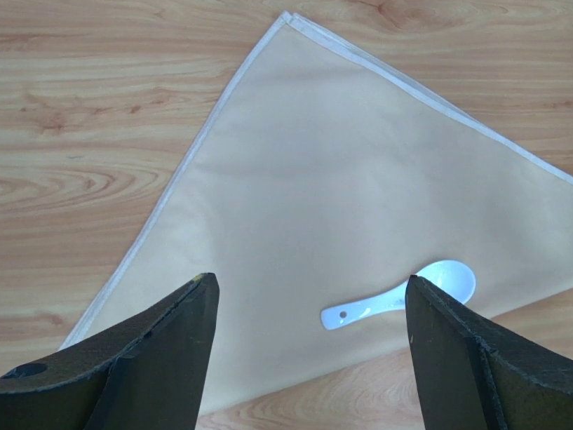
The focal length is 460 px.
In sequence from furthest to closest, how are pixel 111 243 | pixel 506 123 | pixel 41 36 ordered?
pixel 506 123 > pixel 41 36 > pixel 111 243

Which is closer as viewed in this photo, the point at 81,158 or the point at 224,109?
the point at 81,158

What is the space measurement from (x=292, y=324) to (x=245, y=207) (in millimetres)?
110

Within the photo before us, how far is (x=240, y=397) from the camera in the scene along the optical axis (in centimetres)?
37.2

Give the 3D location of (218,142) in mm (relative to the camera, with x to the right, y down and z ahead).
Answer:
(-61, -65, 420)

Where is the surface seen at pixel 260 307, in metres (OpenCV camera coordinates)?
(-0.022, 0.079, 0.390)

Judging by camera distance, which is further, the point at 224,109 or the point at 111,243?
the point at 224,109

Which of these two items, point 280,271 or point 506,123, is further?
point 506,123

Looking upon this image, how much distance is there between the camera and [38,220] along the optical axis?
387 millimetres

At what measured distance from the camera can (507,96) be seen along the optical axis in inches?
18.48

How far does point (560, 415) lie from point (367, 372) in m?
0.354

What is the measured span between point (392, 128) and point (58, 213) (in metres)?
0.310

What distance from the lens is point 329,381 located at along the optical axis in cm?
38.2

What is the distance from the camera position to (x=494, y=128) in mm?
458

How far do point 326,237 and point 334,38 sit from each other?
204mm

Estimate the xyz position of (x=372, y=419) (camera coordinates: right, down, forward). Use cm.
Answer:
(7.4, 17.5, 37.9)

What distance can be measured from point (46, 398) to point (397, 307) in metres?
0.376

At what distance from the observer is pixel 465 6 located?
49.0 cm

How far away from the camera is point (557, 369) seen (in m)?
0.072

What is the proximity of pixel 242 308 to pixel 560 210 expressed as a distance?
13.09 inches

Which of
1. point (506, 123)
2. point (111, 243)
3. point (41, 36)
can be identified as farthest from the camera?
point (506, 123)

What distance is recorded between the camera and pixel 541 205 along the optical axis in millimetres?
445

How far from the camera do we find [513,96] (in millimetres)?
470
